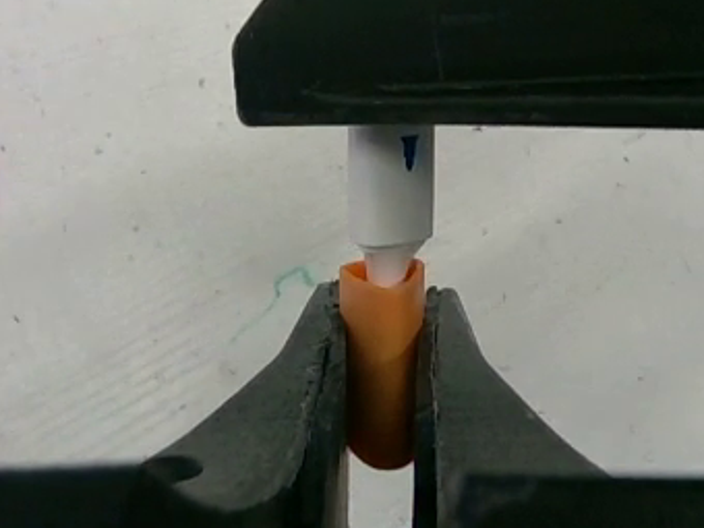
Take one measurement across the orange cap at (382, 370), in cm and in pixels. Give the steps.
Physical size ≈ 2.8 cm
Edge pixels: (382, 286), (382, 468)
Size in the image = 468 - 286 = 182 px
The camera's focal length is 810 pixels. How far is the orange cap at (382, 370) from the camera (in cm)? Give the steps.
Depth = focal length × physical size / size in the image = 810 × 2.8 / 182 = 12.5 cm
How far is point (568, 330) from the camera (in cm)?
30.0
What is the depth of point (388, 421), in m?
0.119
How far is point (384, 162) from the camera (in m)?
0.111
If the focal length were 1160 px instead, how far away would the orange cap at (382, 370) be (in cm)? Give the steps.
Depth = focal length × physical size / size in the image = 1160 × 2.8 / 182 = 17.8 cm
